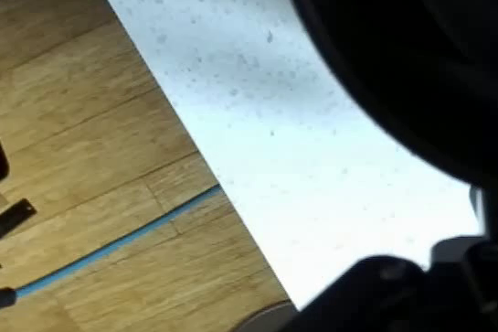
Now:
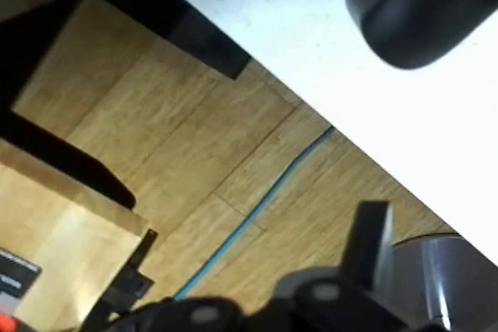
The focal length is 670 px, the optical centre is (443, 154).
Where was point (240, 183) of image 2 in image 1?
[173, 180]
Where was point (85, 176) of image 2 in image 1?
out of view
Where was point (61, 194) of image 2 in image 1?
out of view
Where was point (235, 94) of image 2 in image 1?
hidden
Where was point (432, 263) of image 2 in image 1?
hidden
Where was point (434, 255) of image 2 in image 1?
hidden
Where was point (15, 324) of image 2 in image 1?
out of view
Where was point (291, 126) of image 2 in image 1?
hidden
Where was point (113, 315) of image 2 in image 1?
out of view
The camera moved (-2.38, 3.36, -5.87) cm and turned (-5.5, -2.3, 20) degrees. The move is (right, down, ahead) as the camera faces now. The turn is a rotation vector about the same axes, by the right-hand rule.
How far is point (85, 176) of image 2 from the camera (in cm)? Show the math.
Match in image 1: out of view, so can't triangulate
Depth ~ 54.8 cm
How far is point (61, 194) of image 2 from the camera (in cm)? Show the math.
Match in image 1: out of view, so can't triangulate
Depth ~ 50.5 cm
